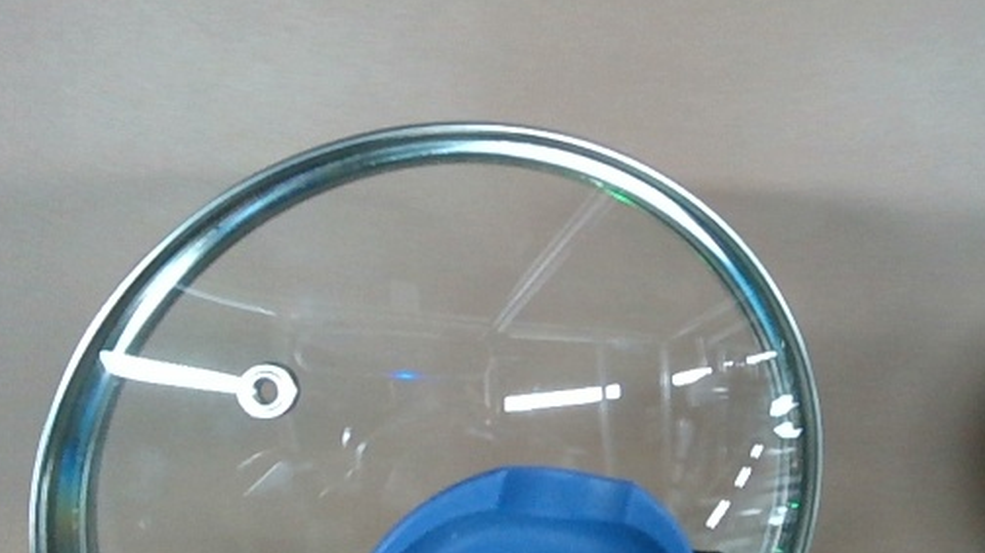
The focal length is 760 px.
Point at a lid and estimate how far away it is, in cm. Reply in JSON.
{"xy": [419, 309], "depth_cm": 34.1}
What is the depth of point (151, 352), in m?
0.18
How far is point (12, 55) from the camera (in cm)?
31.6
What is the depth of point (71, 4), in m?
0.31
